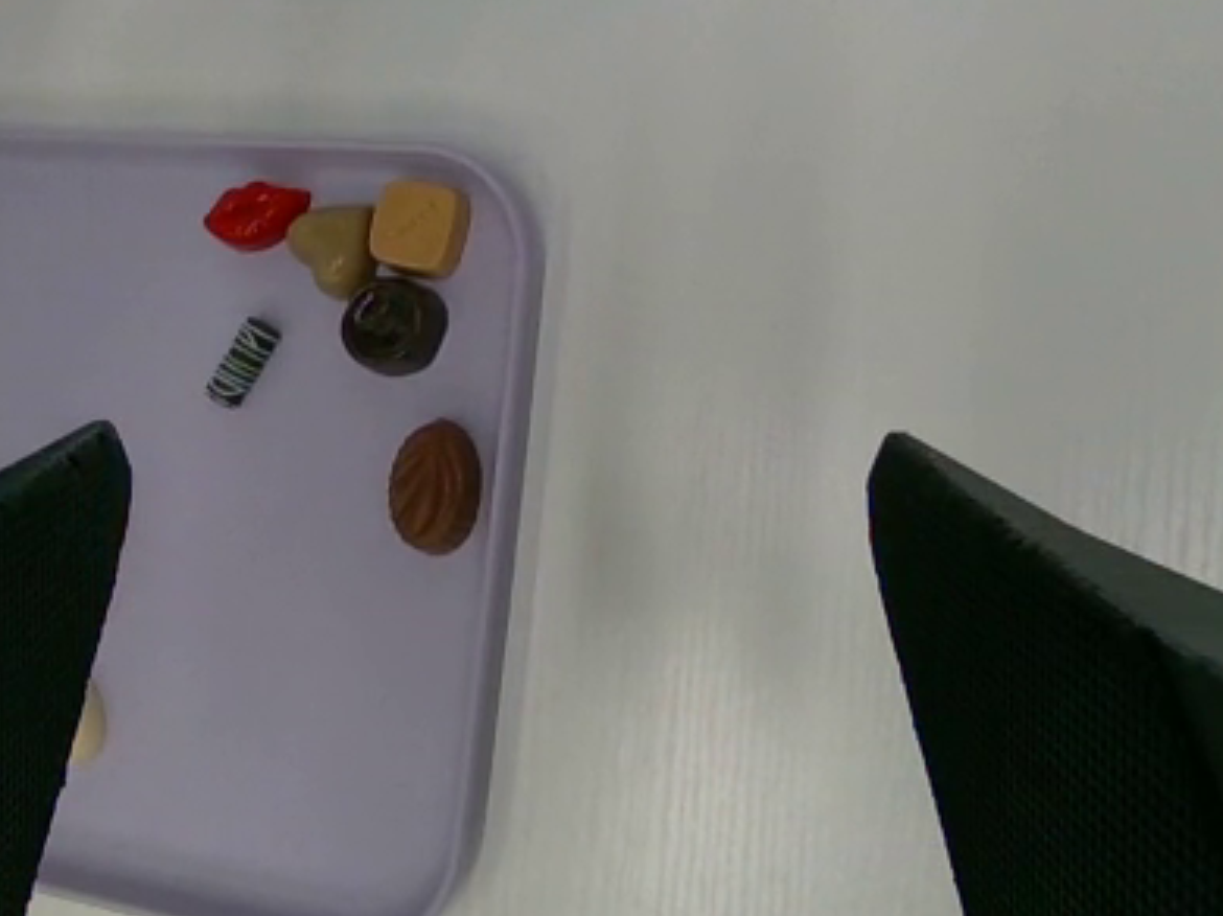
**If the image were rotated 180 degrees, which side would the lilac tray located at (299, 666) be on, right or left?**
right

**To find the tan cube located at (424, 218) in a copy of this photo rotated 180 degrees, should you look on the right or left?**
right

